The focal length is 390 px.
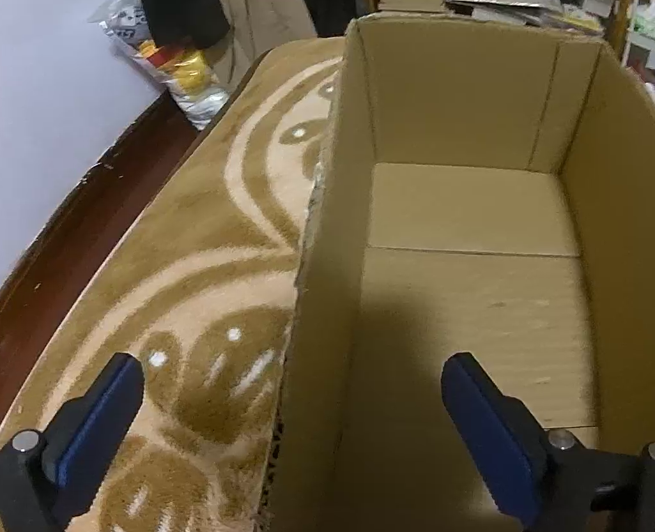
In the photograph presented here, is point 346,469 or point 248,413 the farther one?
point 248,413

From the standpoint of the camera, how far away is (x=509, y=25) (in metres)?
0.156

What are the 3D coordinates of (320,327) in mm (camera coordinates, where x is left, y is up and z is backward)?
(2, -18, -117)

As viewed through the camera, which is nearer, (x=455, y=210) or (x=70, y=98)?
(x=455, y=210)

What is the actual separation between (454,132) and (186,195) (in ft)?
0.698

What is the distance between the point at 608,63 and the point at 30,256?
3.642 ft

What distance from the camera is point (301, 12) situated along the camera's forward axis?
828 mm

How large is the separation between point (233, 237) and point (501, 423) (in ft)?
0.752

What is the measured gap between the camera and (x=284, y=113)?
0.351 metres

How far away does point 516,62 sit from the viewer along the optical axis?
0.172 meters

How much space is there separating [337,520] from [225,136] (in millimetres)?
325

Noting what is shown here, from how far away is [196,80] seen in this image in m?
0.903

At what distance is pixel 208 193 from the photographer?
0.998 feet

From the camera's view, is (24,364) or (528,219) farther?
(24,364)

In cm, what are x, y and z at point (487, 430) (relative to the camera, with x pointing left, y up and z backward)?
(-3.7, -3.8, -8.0)

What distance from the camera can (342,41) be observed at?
16.68 inches

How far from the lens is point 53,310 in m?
0.824
